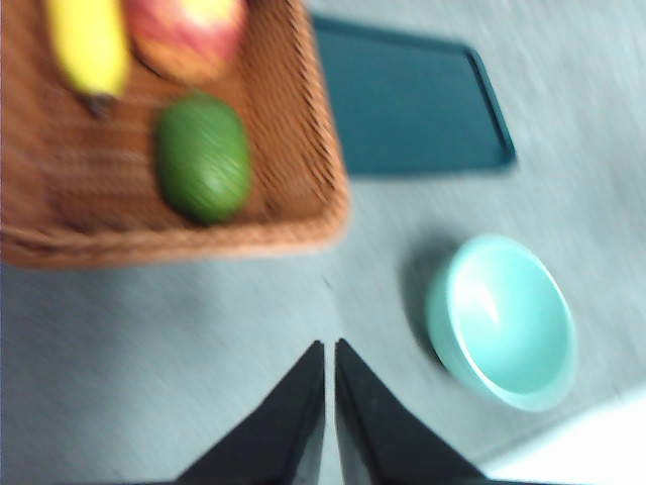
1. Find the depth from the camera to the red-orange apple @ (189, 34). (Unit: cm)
27.5 centimeters
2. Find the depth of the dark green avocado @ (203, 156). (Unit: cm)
25.5 centimeters
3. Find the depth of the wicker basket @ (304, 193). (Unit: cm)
30.2 centimeters
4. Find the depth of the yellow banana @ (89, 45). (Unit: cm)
25.6 centimeters
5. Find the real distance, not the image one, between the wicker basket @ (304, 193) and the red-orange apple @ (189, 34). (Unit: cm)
11.7 centimeters
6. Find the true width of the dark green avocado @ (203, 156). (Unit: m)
0.055 meters
